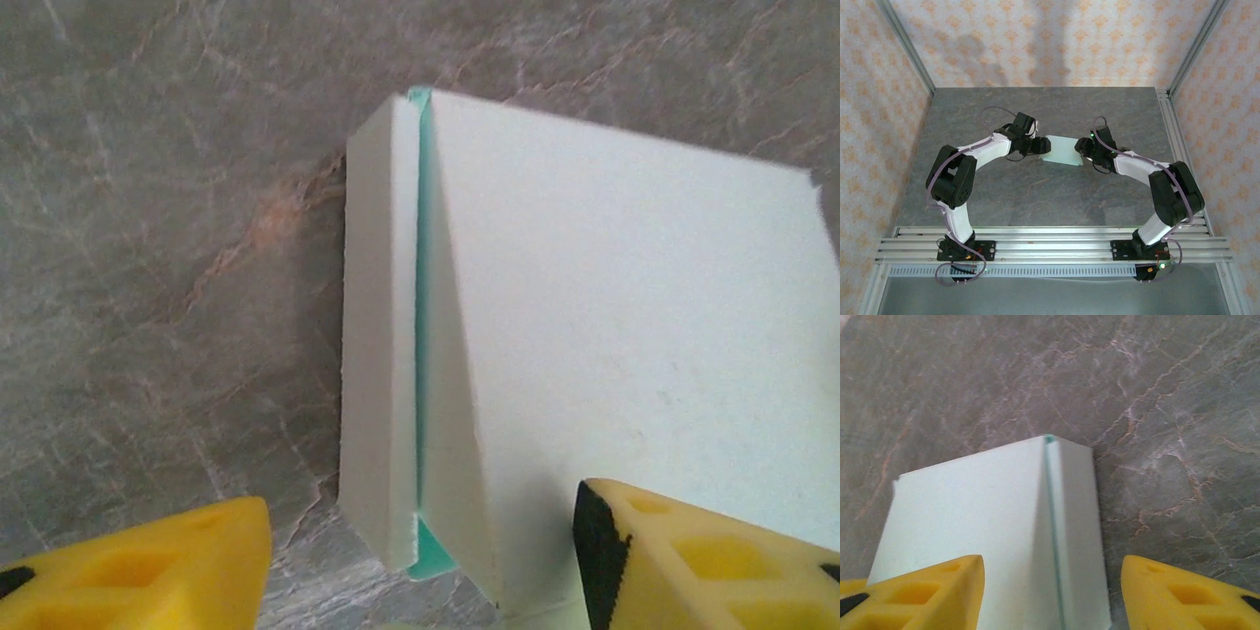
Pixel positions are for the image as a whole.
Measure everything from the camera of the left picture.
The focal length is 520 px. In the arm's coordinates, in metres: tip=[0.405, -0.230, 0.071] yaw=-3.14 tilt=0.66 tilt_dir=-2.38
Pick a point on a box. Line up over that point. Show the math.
Box: at (617, 328)
Going straight down, the gripper lands at: (383, 482)
Offset right in the image ≈ 0.048 m
Offset up in the image ≈ 0.031 m
Image right, in the arm's axes = (cos(yaw), sin(yaw)) = (cos(-3.14), sin(-3.14)) = (-1.000, -0.002)
Image up, in the arm's axes = (-sin(yaw), cos(yaw)) = (0.002, -1.000)
Move = offset right × image right + offset up × image up = 0.048 × (-1.000, -0.002) + 0.031 × (0.002, -1.000) = (-0.048, -0.031) m
Target = tip + move = (0.405, -0.230) + (-0.048, -0.031) = (0.357, -0.261) m
Length of the move = √((-0.048)² + (-0.031)²) = 0.057 m
Already lined up (within 0.02 m)? 0.057 ≥ 0.02, so no
